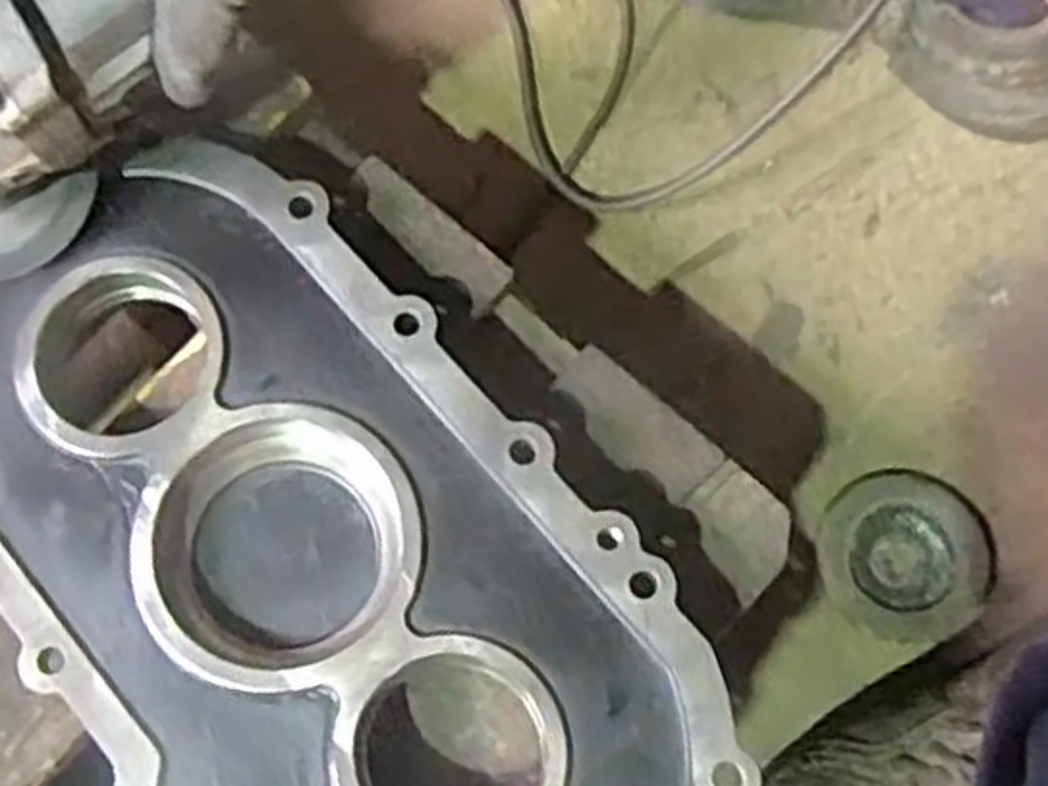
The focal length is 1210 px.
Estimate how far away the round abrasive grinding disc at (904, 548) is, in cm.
63.8
